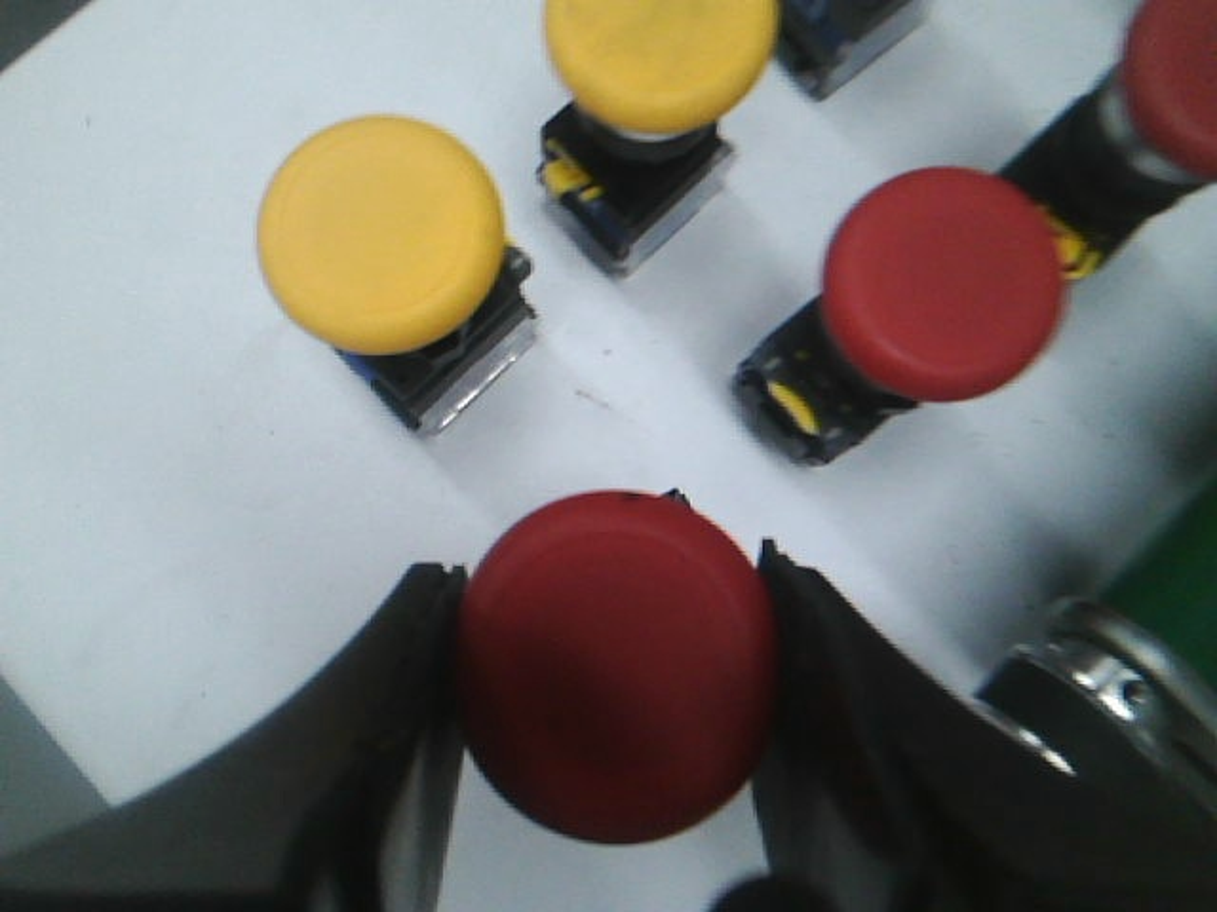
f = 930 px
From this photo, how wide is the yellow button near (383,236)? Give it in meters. Just about 0.037 m.
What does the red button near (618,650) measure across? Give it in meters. My estimate is 0.036 m.
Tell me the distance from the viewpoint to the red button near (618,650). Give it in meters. The depth is 0.105 m.
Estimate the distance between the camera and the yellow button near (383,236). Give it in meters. Maybe 0.144 m.
